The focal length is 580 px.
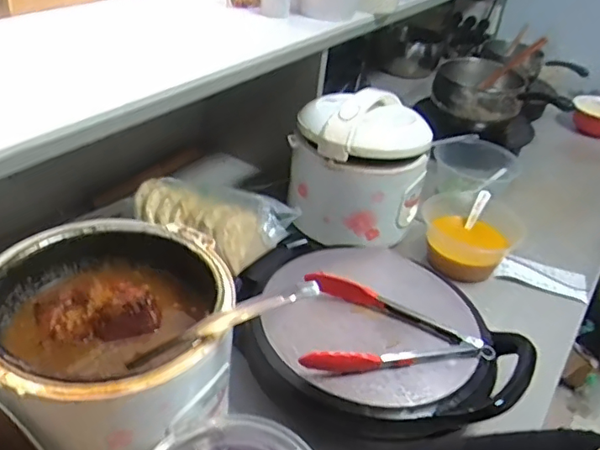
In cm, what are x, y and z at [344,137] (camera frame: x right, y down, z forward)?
(6.7, -13.3, 87.6)

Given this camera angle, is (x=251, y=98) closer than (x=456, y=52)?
Yes

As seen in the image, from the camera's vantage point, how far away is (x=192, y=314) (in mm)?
663

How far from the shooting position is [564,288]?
1006mm

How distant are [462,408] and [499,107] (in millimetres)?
754

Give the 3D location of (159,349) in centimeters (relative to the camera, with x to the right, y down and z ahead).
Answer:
(-13.9, 12.3, 57.3)

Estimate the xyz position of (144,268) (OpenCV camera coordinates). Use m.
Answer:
(-0.188, 0.052, 0.698)

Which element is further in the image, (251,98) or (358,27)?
(251,98)

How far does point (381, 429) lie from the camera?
0.634m

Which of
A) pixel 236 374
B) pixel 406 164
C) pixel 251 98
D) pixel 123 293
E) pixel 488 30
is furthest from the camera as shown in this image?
pixel 488 30

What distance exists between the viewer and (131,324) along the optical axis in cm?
61.0

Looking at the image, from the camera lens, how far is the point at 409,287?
33.58 inches

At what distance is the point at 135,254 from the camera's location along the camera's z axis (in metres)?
0.710

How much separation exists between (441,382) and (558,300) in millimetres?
442

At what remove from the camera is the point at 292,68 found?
3.430 feet

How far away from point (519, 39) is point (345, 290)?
0.987 meters

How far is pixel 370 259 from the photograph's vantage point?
2.852 ft

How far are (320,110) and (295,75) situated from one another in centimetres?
17.8

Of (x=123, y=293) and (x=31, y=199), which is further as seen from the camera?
(x=31, y=199)

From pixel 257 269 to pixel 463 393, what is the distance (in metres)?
0.335

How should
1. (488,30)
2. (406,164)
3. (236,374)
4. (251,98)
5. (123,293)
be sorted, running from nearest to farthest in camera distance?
(123,293) < (236,374) < (406,164) < (251,98) < (488,30)

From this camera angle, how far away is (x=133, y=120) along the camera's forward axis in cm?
64.5

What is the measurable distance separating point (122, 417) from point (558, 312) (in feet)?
2.586
